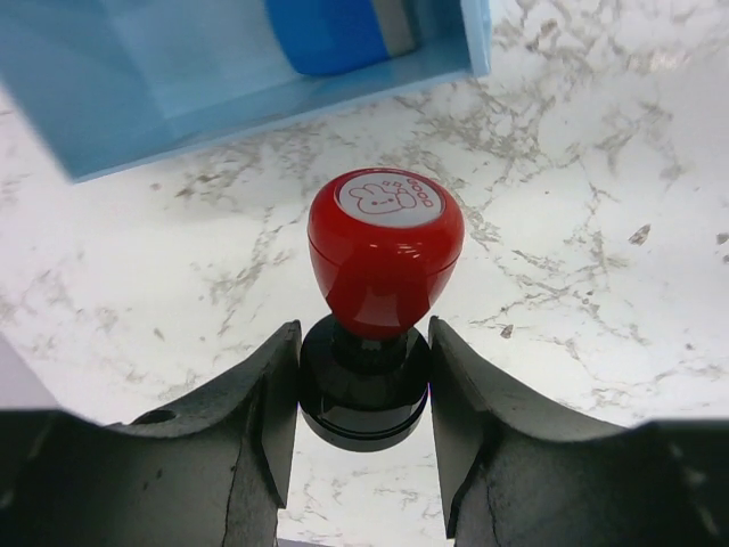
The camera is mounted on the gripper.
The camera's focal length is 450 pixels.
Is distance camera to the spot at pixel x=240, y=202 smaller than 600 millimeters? Yes
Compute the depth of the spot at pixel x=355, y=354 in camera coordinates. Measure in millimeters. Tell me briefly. The camera is 119 millimeters from the spot at pixel x=355, y=354.
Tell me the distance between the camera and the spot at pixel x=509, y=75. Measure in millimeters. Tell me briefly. It's about 184 millimeters away.
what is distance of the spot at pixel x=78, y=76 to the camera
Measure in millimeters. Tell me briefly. Looks like 186 millimeters.
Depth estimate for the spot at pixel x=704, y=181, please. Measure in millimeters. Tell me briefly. Around 189 millimeters.
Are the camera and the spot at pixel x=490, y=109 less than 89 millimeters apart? No
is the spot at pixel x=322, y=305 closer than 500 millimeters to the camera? Yes
